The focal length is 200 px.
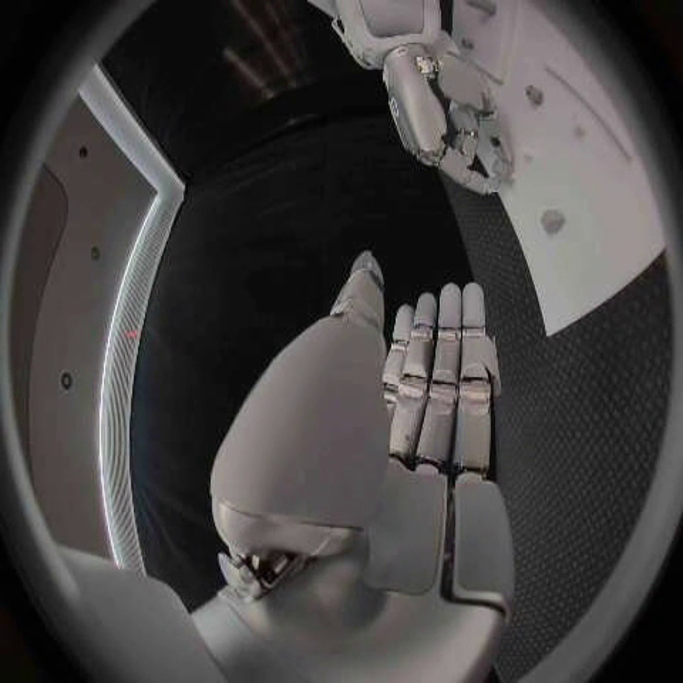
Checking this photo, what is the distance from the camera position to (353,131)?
929 millimetres

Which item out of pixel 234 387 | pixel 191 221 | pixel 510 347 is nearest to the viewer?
pixel 510 347

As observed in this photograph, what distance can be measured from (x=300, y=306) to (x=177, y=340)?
77.3 cm

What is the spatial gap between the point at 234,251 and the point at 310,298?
0.550 meters

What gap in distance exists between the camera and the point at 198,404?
2.359 feet

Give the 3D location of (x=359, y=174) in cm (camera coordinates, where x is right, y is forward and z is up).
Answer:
(7.3, 81.7, 66.6)

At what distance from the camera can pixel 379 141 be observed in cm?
86.4

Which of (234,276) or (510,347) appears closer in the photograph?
(510,347)

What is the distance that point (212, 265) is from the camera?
2.949 ft

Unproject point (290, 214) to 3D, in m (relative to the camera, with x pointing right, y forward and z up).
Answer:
(-0.265, 0.854, 0.508)

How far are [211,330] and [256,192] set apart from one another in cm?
71.2

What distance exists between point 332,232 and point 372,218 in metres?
0.171

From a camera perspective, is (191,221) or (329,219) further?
(191,221)

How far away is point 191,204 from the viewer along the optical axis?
116.1cm

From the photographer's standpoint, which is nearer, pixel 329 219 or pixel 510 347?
pixel 510 347

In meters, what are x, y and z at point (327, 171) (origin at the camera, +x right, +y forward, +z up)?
(-0.087, 0.863, 0.720)

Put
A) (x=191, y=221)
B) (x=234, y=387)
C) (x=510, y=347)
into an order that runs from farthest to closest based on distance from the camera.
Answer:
(x=191, y=221)
(x=234, y=387)
(x=510, y=347)

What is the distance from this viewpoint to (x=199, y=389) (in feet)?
2.416

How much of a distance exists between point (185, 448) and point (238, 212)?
42.43 inches

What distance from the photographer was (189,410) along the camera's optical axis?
719 mm

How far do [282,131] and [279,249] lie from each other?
3.188 feet

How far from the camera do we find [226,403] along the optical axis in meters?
0.697

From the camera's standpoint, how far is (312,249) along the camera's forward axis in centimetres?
77.5
